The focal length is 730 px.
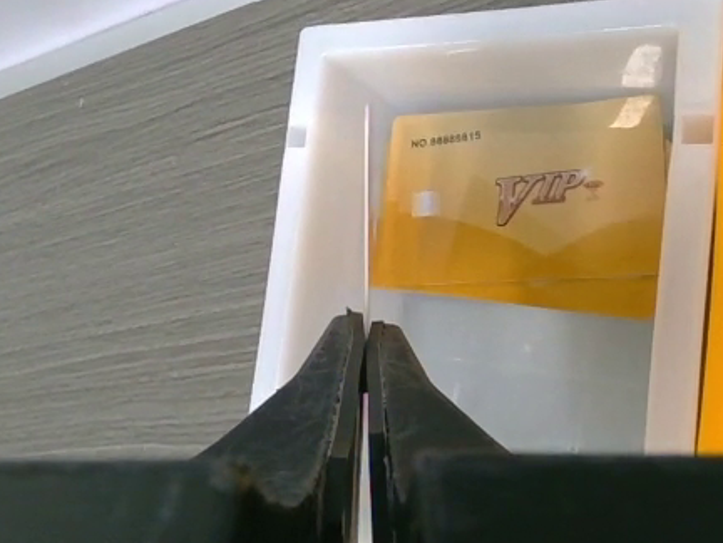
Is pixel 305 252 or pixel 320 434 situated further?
pixel 305 252

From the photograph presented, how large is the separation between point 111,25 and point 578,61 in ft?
0.905

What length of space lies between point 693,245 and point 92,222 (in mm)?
298

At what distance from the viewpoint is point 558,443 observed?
0.248 metres

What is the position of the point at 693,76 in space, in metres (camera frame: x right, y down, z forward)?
(0.079, -0.046, 0.168)

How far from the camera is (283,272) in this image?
8.49 inches

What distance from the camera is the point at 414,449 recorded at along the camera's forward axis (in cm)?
8.1

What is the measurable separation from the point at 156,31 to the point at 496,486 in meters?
0.374

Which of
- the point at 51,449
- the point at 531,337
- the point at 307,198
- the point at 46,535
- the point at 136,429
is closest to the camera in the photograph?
the point at 46,535

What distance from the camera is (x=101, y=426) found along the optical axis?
1.151ft

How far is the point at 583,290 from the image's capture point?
0.705 feet

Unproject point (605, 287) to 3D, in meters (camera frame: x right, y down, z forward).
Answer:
(0.072, 0.005, 0.212)

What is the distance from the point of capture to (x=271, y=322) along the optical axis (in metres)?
0.215

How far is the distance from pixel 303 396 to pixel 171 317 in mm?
252

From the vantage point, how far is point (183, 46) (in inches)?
14.00

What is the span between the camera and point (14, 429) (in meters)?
0.380

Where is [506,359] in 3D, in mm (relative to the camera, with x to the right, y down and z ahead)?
(52, 31, 259)

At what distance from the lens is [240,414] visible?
31.4cm

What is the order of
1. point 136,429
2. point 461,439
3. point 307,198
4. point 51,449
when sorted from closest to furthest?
point 461,439 < point 307,198 < point 136,429 < point 51,449

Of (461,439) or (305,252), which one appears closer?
(461,439)

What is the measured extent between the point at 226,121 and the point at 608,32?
0.658 ft

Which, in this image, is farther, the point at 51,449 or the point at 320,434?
the point at 51,449

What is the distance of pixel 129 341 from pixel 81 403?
0.043 m
